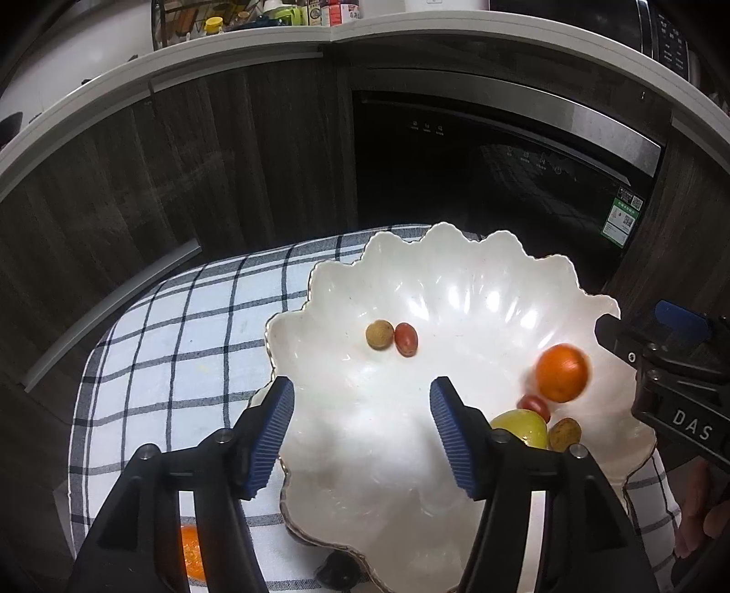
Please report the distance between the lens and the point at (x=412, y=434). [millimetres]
It's about 184 millimetres away.

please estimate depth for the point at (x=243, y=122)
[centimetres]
That's 41.3 centimetres.

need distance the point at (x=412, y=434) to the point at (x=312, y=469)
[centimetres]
approx 7.8 centimetres

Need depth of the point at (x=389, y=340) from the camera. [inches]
About 8.9 inches from the camera.

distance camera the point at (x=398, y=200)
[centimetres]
Estimated at 59.5 centimetres.

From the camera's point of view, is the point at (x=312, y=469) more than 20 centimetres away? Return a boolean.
False

